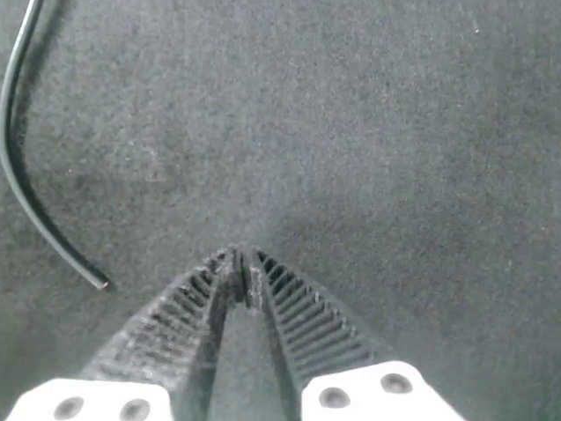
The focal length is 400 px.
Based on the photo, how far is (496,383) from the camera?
5.89 inches

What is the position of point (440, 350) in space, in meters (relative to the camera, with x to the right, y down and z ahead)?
(0.059, 0.051, 0.149)

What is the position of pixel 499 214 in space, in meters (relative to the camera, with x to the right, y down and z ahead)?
(0.081, 0.001, 0.151)

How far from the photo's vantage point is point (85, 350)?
0.145 metres

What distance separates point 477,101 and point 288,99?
0.071 m

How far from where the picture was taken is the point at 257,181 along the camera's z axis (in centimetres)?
14.8

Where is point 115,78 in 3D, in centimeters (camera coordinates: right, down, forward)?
(-6.1, -4.9, 14.7)

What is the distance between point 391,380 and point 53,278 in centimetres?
12.3

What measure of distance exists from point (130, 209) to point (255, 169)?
0.158ft

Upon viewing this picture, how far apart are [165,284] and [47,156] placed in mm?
64

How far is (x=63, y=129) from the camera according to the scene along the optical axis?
0.146 metres

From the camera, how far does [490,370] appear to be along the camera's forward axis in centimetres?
15.0

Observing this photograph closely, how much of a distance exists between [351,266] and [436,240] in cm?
3.3

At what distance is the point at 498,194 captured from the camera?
151 mm

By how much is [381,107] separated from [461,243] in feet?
0.192

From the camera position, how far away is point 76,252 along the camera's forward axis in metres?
0.146

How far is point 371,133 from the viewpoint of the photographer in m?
0.150

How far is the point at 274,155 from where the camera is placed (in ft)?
0.487
